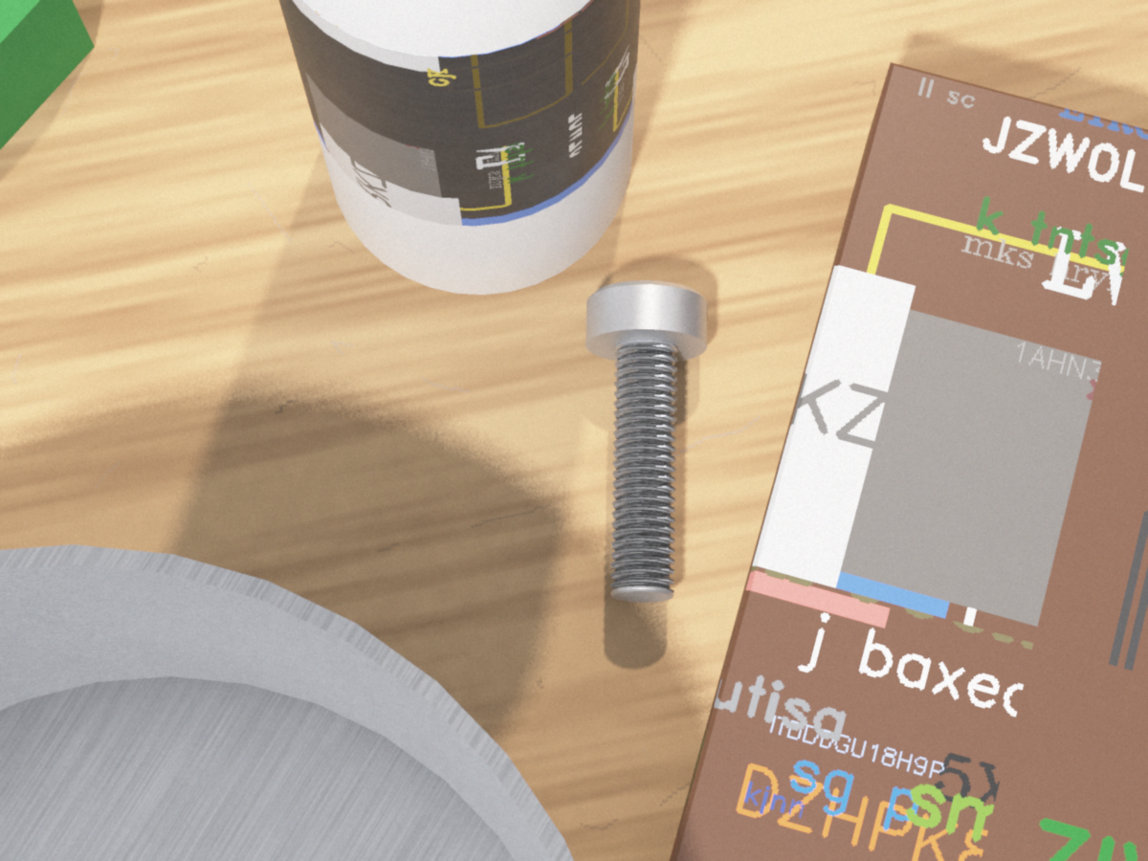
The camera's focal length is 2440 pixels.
Kindly provide the distance between the point at (400,645) and the bolt at (645,420). (Unit: cm) Answer: 6.2 cm
Report the point-to-point distance between the point at (239,202) and the point at (835,29). (Unit: cm) Answer: 12.3 cm
What's the distance to the point at (835,29) from the camera position in cm? Answer: 48.6 cm
Looking at this photo, is the point at (567,856) or the bolt at (645,420) farther from where the picture was taken? Answer: the bolt at (645,420)
Camera distance of the point at (779,692) in cm? Answer: 41.5 cm
What's the depth of the point at (829,663) in this frame in cm? Answer: 41.6 cm
